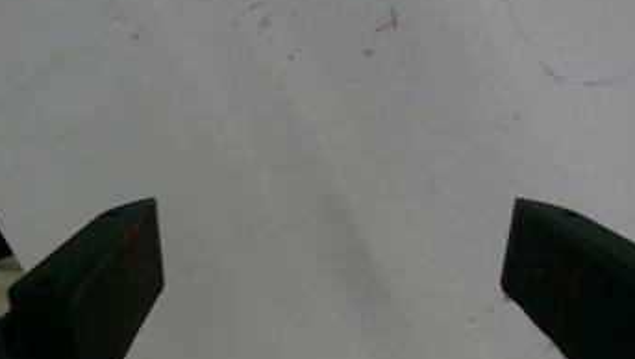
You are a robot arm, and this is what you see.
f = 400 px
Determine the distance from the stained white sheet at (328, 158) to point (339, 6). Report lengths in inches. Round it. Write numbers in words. three inches
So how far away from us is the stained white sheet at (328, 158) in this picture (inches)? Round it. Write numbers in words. eight inches
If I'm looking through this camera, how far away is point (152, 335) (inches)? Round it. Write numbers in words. nine inches
